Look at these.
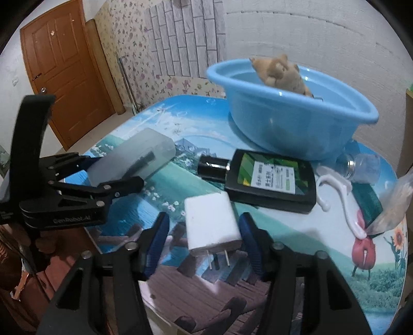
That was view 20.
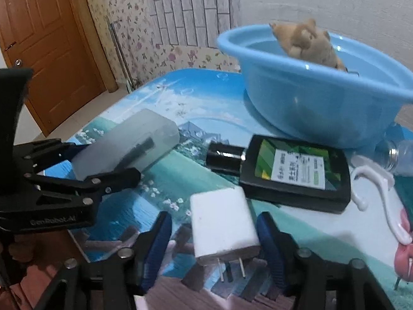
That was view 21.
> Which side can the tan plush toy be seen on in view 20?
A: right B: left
A
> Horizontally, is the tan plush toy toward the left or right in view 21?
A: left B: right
B
